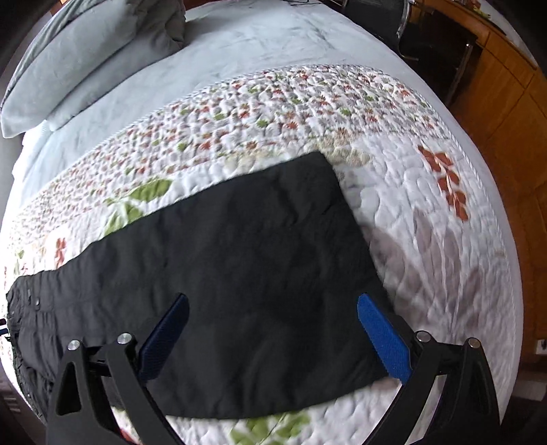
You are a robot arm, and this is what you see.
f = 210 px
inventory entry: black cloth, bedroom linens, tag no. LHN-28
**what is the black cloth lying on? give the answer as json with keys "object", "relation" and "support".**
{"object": "black cloth", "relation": "on", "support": "floral bedding"}

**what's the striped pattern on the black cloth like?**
it isn't striped, it's plain black

**How far does the spot seen at (218, 274) lie from the point of view of this shot? Reply in plain English.**
The range from the camera to the spot seen at (218, 274) is 17.0 cm.

**What is the distance between the camera and the quilt seen at (427, 240)? Reply in plain English.**
Along the camera's viewing axis, the quilt seen at (427, 240) is 16.0 cm out.

**From this vantage point, how far off is the surface at (240, 292)? Reply in plain English.**
From the lens, the surface at (240, 292) is about 16.3 cm away.

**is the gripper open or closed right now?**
it's open

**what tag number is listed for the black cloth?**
the black cloth is listed with tag number LHN-28.

**between the surface at (325, 239) and the surface at (379, 88) which is further from camera
Reply in plain English.**
From the camera's viewpoint, the farther of the surface at (325, 239) and the surface at (379, 88) is the surface at (379, 88).

